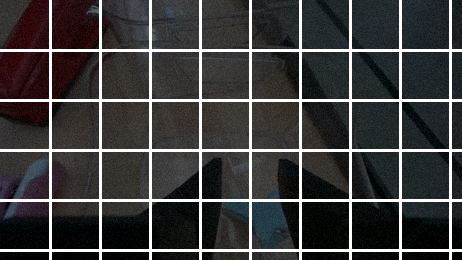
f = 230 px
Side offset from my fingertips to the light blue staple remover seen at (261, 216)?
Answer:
right 12 millimeters
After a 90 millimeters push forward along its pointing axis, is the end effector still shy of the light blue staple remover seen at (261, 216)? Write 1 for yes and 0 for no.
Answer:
0
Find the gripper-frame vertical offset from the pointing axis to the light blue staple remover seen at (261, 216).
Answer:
down 61 millimeters
